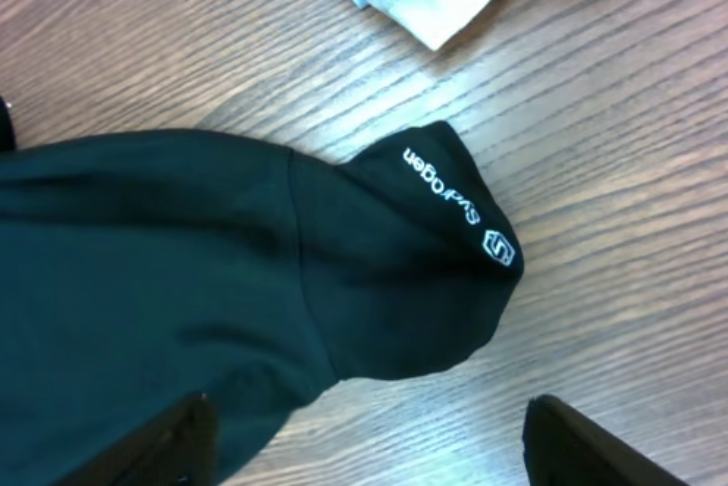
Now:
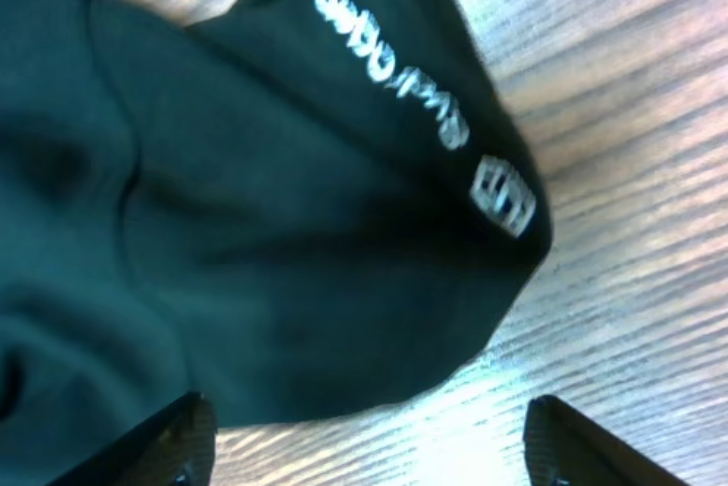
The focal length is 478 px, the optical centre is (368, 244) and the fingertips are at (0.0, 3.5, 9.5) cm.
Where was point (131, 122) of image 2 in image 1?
[297, 215]
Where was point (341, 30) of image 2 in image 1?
[417, 169]
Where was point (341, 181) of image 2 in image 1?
[409, 242]
